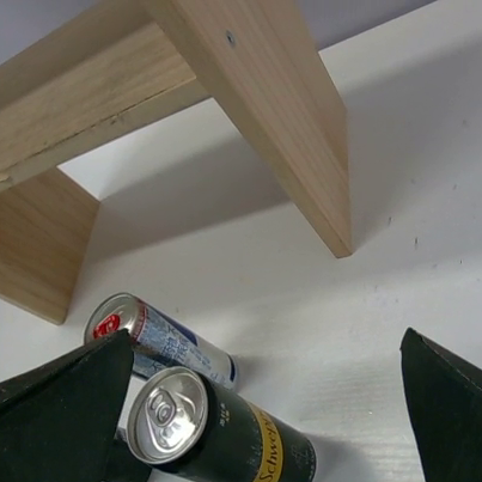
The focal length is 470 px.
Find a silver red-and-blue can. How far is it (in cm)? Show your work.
Pixel: (158, 341)
Opposite edges: (146, 377), (180, 323)
Size in the image = √((180 - 146)² + (377 - 323)²) = 64 px
Real size ≈ 4.7 cm
Depth = focal length · real size / size in the image = 470 · 4.7 / 64 = 34.5 cm
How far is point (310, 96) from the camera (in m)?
0.410
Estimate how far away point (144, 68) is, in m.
0.313
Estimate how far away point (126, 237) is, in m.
0.613
